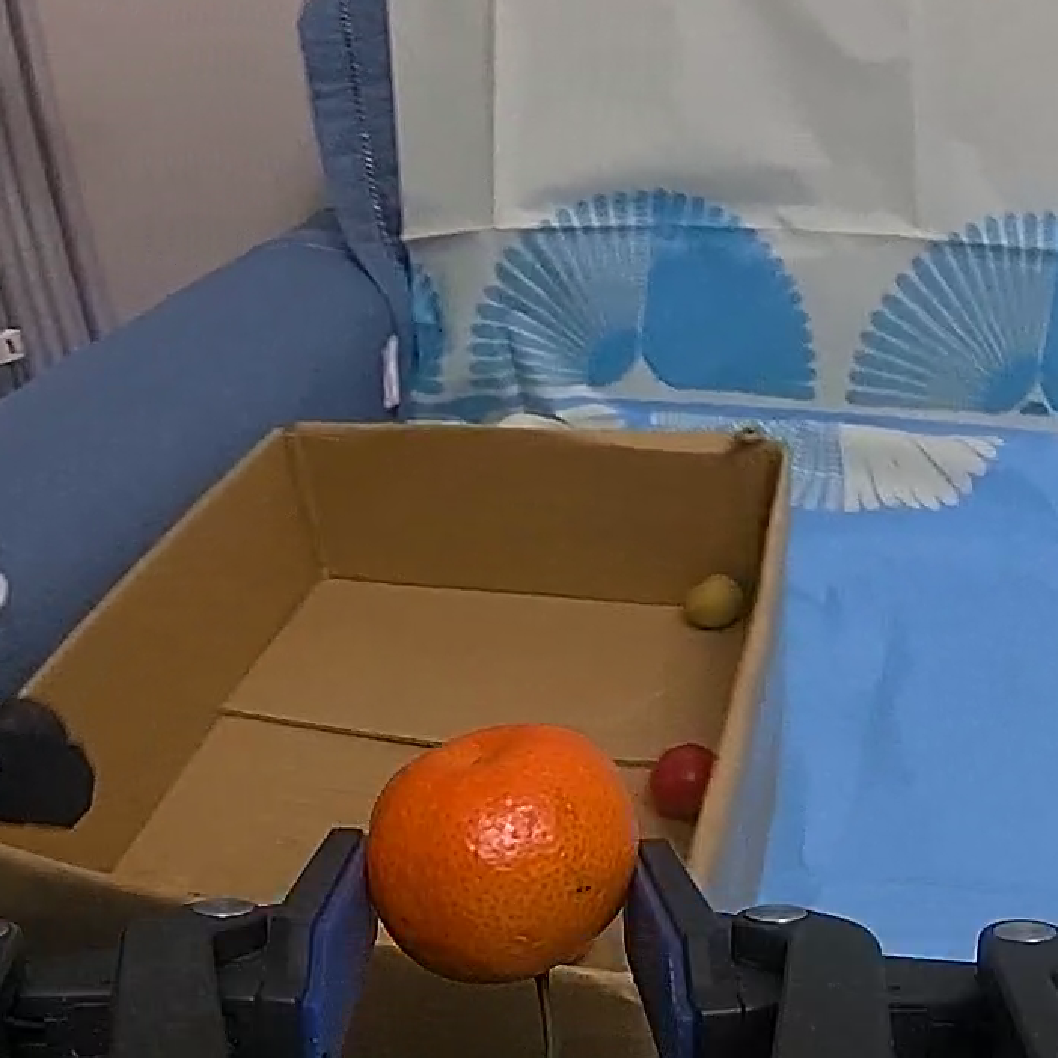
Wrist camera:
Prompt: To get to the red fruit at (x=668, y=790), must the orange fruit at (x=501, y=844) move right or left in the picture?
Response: right

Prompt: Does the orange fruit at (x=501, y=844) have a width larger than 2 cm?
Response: yes

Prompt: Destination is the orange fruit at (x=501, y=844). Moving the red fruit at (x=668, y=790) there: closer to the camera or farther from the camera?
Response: closer

